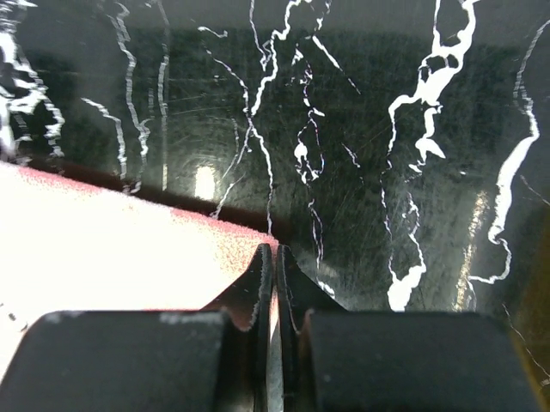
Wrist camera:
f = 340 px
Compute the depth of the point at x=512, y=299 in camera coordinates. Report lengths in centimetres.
I'd estimate 15.9 centimetres.
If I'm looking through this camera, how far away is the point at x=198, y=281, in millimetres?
160 millimetres.
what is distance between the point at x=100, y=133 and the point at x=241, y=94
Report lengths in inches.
Somewhere around 3.0 inches.
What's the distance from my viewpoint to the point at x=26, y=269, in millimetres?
Roughly 172 millimetres from the viewpoint.
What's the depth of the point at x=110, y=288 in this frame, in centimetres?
Close to 16.7 centimetres.
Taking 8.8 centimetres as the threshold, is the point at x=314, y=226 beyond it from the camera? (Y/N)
Y.
